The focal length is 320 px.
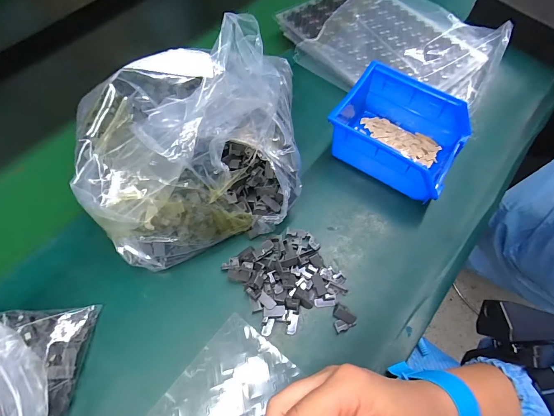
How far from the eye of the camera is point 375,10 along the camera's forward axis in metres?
0.487

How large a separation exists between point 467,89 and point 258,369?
43.5 centimetres

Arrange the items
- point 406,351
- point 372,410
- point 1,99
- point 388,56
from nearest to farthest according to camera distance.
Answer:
point 372,410
point 406,351
point 388,56
point 1,99

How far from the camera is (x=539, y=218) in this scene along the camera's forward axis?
0.568m

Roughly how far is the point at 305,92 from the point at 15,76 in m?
0.453

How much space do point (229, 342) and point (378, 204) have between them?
0.218 metres

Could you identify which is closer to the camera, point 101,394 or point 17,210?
point 101,394

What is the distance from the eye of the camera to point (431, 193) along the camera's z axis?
32.0 centimetres

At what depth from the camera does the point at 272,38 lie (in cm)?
53.6

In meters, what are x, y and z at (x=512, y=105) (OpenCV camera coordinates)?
(0.327, -0.142, 0.414)

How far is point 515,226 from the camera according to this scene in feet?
2.020

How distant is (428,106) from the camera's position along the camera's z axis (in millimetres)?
353

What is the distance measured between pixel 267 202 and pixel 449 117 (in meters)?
0.230

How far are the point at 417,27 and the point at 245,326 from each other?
486 millimetres

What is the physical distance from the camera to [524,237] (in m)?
0.605

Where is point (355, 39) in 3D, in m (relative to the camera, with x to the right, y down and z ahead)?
(0.115, -0.245, 0.454)

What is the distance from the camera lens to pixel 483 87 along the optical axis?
41.6 centimetres

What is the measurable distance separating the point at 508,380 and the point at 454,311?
95.2cm

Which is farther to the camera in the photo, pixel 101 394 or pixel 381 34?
pixel 381 34

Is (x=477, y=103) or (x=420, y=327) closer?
(x=420, y=327)

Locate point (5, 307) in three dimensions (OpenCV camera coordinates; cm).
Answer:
(-25.6, 9.5, 32.2)

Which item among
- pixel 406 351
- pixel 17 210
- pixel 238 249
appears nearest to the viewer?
pixel 406 351

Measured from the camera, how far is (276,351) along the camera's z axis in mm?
298
